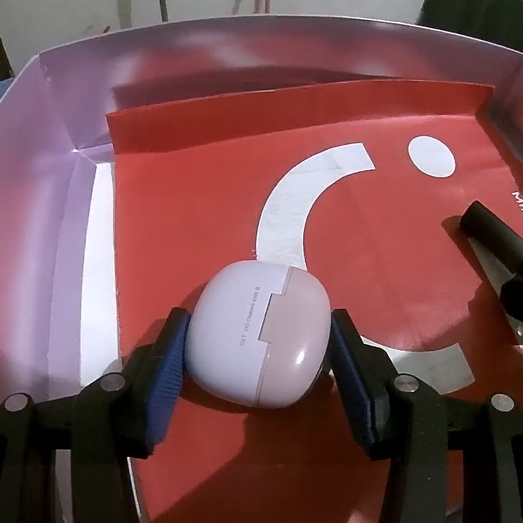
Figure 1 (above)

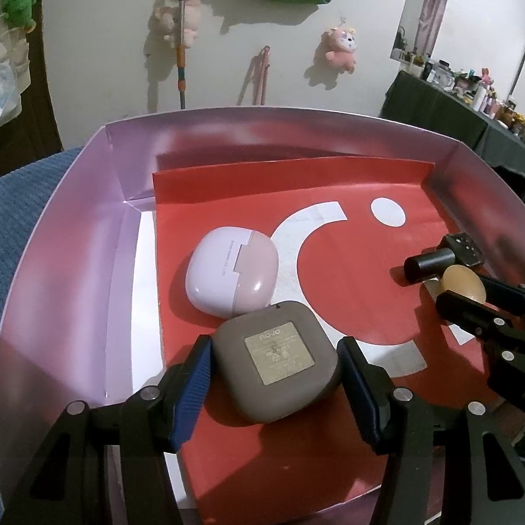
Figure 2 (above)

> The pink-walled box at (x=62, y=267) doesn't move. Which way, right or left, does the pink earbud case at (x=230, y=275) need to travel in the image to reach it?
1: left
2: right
1
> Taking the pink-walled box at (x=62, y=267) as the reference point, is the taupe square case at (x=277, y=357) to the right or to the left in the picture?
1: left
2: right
2
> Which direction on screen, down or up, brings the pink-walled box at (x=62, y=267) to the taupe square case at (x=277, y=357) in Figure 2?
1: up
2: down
2
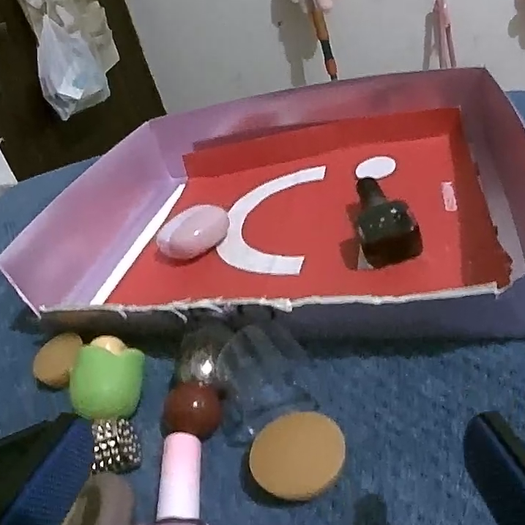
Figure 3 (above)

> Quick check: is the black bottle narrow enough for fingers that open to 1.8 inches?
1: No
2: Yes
2
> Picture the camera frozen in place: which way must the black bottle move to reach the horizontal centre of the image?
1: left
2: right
1
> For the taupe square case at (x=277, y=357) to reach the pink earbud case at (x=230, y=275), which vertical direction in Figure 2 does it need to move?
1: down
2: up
2
